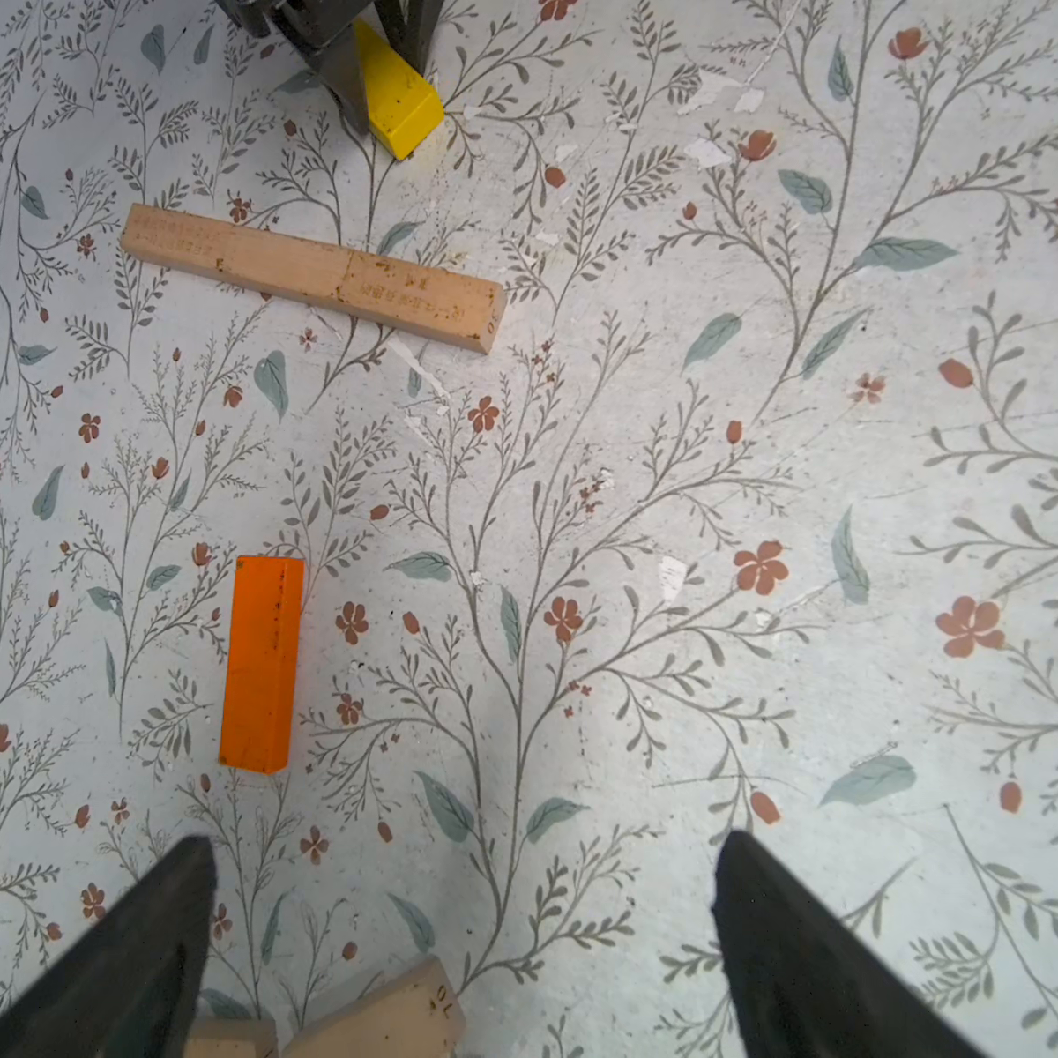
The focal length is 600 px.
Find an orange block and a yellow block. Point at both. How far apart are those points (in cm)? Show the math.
Orange block: pixel (269, 578), depth ≈ 26.8 cm
Yellow block: pixel (404, 108), depth ≈ 26.5 cm
Offset across the image ≈ 20.6 cm
Depth offset = 26.8 - 26.5 = 0.3 cm
Total distance = √(offset across the image² + depth offset²) = √(20.6² + 0.3²) = 20.6 cm
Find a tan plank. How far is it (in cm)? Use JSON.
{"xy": [445, 306], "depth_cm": 25.2}
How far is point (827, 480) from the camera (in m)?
0.21
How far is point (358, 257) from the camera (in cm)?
27.0
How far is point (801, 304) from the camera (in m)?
0.22
